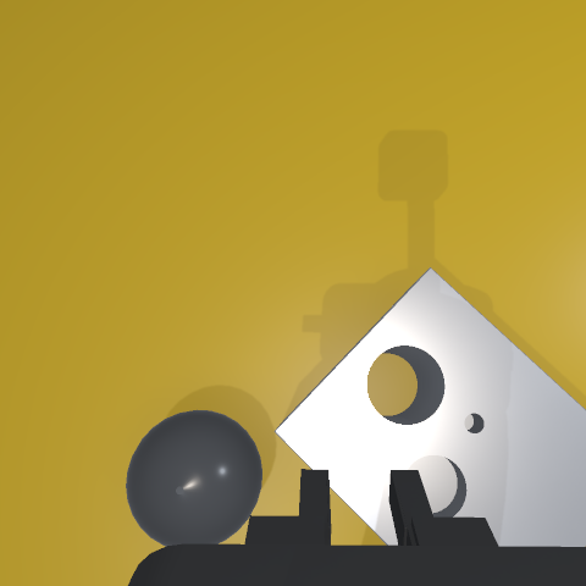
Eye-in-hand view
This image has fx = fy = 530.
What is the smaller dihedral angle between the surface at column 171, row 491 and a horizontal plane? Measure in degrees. 8
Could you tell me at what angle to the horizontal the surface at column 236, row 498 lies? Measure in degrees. 48
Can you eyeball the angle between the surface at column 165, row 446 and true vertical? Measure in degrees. 52
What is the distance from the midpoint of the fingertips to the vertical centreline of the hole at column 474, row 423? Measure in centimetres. 6.9
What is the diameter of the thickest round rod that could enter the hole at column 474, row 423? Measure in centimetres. 1.0
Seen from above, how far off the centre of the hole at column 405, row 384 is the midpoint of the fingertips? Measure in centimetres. 4.3
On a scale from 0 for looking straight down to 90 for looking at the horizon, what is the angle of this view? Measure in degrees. 10
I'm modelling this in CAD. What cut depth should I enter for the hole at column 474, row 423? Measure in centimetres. 1.8
